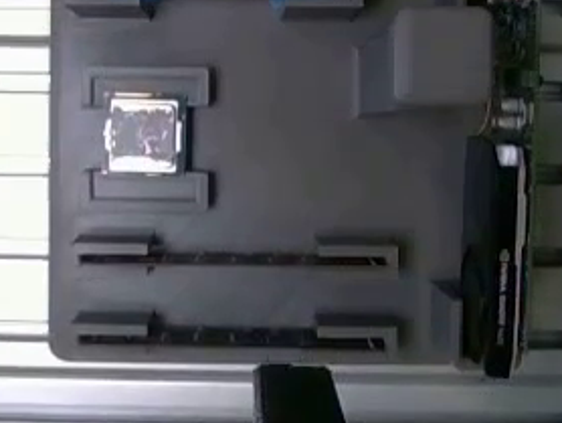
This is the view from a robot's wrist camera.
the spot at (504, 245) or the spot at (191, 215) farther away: The spot at (191, 215)
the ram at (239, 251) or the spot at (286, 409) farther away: The ram at (239, 251)
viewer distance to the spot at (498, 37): 13 inches
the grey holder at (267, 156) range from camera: 15 inches
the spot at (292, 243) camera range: 15 inches
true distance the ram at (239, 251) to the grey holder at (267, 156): 2 inches
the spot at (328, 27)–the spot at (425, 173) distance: 3 inches
